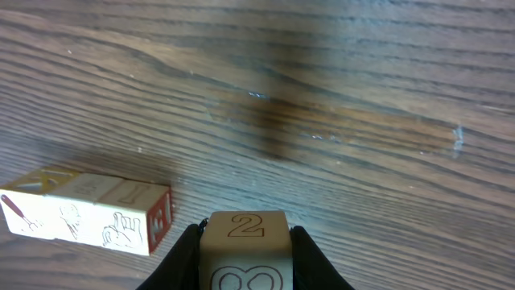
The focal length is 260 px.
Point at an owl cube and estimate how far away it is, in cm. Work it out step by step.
Pixel: (245, 241)
Opposite edges: (200, 250), (291, 250)
Span in the image = 291 - 200 = 91 px
True span ≈ 2.7 cm
Distance from the camera = focal length · true span / span in the image = 260 · 2.7 / 91 = 7.7 cm
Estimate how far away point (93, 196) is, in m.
0.144
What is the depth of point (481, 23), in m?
0.110
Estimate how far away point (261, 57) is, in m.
0.128
